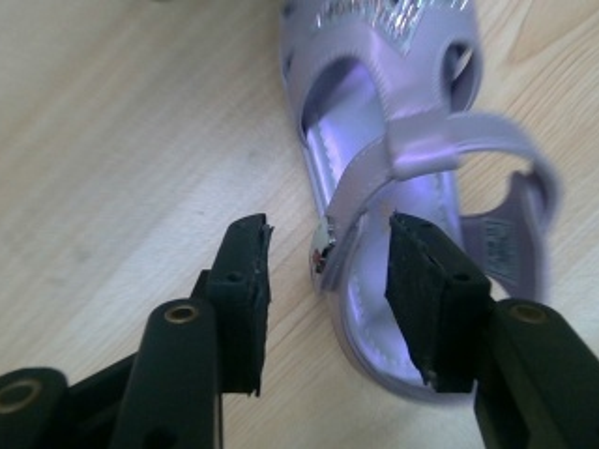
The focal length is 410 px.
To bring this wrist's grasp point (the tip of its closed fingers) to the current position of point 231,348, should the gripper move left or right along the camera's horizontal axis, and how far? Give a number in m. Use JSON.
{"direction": "left", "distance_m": 0.019}

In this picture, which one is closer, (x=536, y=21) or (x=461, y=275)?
(x=461, y=275)

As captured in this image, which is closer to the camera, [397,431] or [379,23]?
[379,23]

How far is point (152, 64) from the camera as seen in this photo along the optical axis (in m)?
0.17

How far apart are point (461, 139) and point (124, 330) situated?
148mm

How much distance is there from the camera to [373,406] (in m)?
0.17

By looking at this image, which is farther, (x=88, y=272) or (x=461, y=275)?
(x=88, y=272)

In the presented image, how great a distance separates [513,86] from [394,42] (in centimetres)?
7.9

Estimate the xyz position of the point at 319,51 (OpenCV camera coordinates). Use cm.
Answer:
(0.6, -5.5, 12.9)

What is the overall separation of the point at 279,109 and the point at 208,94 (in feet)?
0.10

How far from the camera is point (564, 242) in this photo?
0.539ft

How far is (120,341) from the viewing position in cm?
16.8

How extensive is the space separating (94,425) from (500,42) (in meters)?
0.19

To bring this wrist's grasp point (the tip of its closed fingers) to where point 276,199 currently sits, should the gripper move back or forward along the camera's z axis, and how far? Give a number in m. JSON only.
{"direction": "forward", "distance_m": 0.054}

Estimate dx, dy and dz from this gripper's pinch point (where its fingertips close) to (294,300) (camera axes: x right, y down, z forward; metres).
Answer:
(-0.008, 0.023, 0.052)

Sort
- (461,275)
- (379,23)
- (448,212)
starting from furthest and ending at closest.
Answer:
(448,212) > (379,23) > (461,275)

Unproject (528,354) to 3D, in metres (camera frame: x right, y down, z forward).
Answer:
(0.034, 0.020, 0.062)

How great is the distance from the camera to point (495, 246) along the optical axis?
0.12 m

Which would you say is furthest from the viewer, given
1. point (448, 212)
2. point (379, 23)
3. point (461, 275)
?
point (448, 212)

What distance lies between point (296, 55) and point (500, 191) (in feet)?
0.32

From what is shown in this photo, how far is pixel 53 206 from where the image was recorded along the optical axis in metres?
0.17

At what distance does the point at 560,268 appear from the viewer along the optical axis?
0.16 metres

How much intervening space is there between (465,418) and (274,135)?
5.42 inches

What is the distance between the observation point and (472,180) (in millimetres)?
166

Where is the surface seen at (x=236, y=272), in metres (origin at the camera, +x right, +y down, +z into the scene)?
(-0.012, 0.009, 0.078)

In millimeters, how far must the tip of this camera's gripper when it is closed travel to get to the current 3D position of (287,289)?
57

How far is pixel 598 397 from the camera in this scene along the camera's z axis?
0.05m
